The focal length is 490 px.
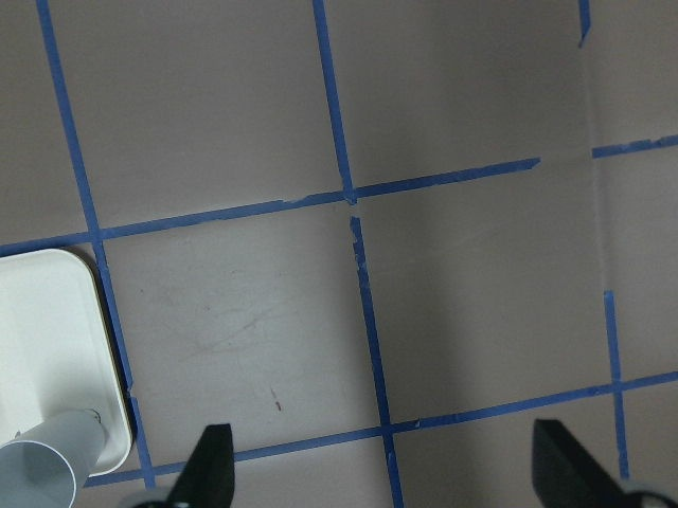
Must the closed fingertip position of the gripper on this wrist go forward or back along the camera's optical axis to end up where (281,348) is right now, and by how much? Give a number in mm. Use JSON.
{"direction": "forward", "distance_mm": 318}

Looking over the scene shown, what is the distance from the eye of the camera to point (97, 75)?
43.9 centimetres

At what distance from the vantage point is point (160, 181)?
45.3 cm

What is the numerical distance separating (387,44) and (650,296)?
1.183ft

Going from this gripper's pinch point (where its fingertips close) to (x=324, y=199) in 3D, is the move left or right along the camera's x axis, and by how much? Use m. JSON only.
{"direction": "left", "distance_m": 0.029}

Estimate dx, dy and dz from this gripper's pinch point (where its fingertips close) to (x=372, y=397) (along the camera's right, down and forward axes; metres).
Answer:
(0.018, 0.084, 0.329)

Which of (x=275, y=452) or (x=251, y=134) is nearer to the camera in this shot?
(x=251, y=134)

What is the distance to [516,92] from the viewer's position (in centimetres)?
46.2

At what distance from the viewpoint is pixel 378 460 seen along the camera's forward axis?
0.498 meters

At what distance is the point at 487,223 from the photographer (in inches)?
18.72

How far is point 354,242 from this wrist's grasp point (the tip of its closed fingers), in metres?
0.318

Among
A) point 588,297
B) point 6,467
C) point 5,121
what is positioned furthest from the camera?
point 588,297

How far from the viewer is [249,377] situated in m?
0.480

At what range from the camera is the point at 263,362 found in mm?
479

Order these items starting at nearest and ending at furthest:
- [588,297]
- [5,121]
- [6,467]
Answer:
[6,467], [5,121], [588,297]

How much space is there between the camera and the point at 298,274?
47.1cm

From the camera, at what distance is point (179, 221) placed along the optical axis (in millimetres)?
458

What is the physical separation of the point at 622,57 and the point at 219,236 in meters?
0.417

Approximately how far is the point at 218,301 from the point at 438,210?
0.745 feet

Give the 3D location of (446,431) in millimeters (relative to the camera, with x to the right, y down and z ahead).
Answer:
(106, 178, 498)

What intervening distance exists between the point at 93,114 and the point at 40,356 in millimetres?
231

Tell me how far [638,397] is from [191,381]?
1.490 ft

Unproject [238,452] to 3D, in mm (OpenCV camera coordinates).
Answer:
(-103, 196, 489)

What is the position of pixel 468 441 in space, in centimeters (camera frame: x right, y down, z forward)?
(12.9, 19.0, 50.1)

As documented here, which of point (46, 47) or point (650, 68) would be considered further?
point (650, 68)

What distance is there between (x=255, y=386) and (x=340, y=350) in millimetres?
90
